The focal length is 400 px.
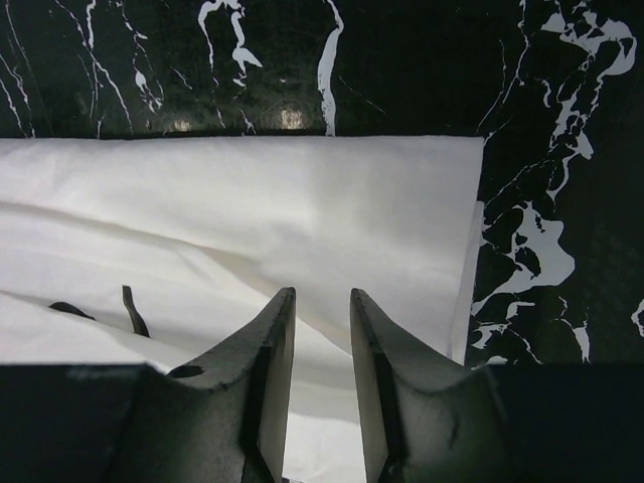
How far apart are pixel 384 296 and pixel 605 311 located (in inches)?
3.66

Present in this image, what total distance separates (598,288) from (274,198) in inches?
5.66

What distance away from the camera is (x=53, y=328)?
29.0 centimetres

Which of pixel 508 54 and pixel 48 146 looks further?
pixel 48 146

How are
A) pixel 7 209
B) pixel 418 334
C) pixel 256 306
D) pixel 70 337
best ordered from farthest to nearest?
pixel 70 337, pixel 7 209, pixel 256 306, pixel 418 334

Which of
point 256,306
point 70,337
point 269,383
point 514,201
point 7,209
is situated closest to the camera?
point 269,383

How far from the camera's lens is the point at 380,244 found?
0.586 ft

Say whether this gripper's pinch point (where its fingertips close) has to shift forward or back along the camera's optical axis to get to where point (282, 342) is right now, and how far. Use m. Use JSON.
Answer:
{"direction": "back", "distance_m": 0.046}

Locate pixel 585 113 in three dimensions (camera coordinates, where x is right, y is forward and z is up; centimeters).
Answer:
(9.1, 13.6, 4.6)

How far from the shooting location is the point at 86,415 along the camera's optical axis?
3.2 cm

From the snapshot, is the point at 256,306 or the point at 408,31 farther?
the point at 256,306

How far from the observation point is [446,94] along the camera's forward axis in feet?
0.483

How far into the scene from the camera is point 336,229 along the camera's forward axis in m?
0.182

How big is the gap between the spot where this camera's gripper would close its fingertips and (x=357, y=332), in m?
0.032

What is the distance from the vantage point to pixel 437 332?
7.46 inches

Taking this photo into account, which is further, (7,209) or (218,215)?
(7,209)

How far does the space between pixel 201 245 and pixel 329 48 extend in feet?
0.383

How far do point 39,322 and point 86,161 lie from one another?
6.36 inches

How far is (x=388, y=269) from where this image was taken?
183mm

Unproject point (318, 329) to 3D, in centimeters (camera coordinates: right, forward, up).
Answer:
(-0.4, 21.1, -4.5)

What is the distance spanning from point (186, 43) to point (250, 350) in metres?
0.145

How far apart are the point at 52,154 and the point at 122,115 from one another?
49mm

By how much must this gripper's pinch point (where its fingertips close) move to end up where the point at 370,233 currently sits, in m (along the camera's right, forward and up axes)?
(0.022, 0.028, 0.025)

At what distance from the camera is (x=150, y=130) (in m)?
0.195

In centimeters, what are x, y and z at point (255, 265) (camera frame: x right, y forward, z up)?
(-3.7, 20.5, -1.0)

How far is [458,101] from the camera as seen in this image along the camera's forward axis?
0.147m

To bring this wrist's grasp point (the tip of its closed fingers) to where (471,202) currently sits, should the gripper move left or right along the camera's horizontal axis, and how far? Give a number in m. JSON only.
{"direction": "right", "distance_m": 0.061}
